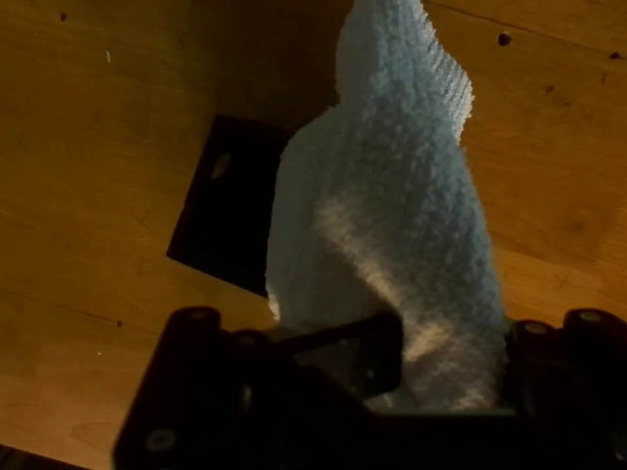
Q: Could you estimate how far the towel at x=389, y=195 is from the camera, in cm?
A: About 12.8 centimeters.
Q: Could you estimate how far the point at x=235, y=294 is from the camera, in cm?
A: About 39.5 centimeters.
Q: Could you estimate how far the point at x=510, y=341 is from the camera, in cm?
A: About 13.1 centimeters.
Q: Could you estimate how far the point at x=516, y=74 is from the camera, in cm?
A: About 34.8 centimeters.
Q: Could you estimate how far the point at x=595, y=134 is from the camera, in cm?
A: About 35.5 centimeters.
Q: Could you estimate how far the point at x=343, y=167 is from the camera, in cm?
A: About 13.0 centimeters.
